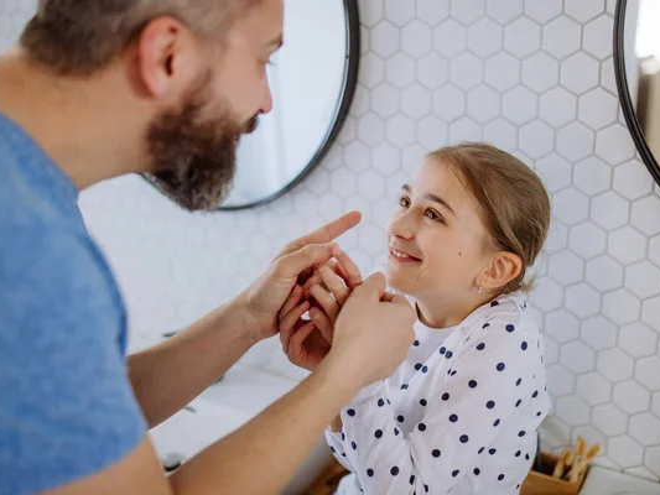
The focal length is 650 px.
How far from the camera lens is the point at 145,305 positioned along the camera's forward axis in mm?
1854

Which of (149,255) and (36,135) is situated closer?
(36,135)

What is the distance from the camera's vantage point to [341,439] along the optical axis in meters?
1.00

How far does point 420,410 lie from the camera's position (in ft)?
3.36

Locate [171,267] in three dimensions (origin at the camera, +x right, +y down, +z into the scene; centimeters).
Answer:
(-43, 6, 176)

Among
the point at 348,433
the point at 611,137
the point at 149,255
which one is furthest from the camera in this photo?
the point at 149,255

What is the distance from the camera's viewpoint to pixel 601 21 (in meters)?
1.08

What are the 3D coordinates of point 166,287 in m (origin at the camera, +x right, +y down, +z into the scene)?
(-0.45, 0.11, 1.79)

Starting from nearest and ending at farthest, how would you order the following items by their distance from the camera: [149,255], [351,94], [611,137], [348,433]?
[348,433] → [611,137] → [351,94] → [149,255]

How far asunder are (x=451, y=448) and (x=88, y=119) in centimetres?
62

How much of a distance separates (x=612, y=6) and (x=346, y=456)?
2.81 ft

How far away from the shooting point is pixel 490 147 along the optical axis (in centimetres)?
105

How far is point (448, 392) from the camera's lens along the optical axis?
92cm

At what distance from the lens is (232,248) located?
1628 mm

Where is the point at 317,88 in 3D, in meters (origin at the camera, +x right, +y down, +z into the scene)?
(-0.03, -0.34, 1.36)

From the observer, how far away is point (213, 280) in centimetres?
168

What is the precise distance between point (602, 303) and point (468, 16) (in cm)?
58

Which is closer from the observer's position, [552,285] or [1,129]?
[1,129]

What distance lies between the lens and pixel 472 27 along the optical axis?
3.91 feet

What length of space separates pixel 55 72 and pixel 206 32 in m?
0.16

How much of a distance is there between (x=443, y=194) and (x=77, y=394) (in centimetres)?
64

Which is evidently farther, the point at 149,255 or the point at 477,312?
the point at 149,255

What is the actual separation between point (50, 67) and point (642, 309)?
102cm
